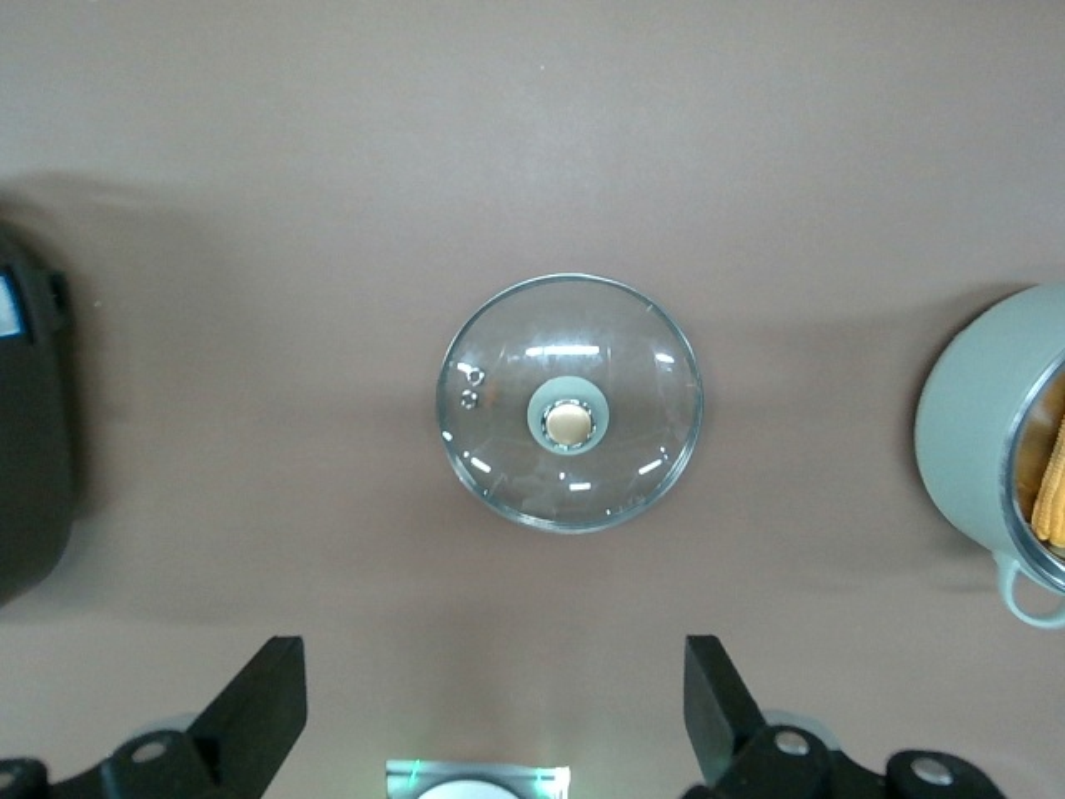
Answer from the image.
The lid is roughly 237 mm across.
Measured point to point, the pot at pixel (972,433) and the lid at pixel (500,451) are 381 mm apart.
